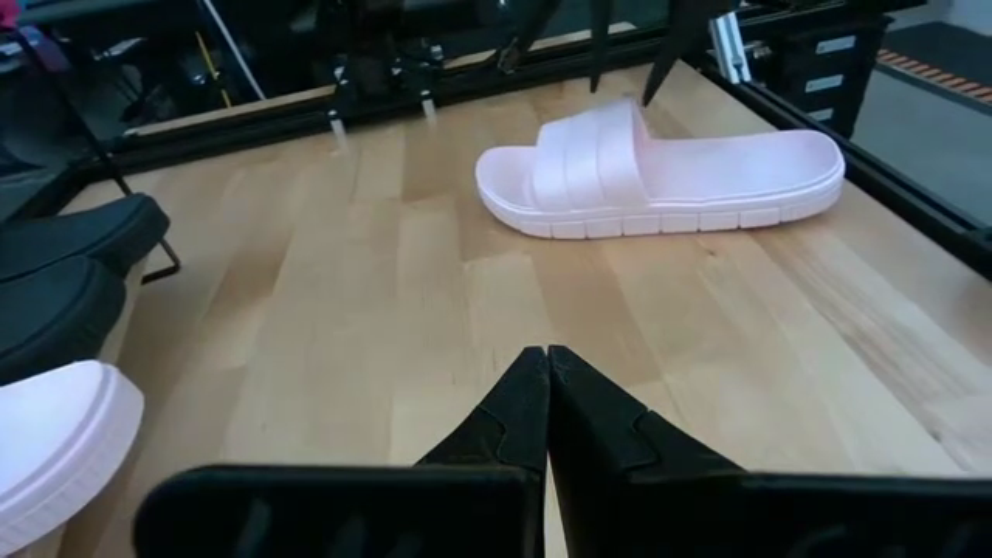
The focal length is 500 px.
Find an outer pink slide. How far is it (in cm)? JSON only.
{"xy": [608, 180], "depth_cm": 32.4}
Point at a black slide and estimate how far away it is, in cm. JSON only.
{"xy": [59, 303], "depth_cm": 25.9}
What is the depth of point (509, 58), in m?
0.572
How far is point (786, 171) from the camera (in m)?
0.339
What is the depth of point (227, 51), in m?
0.808
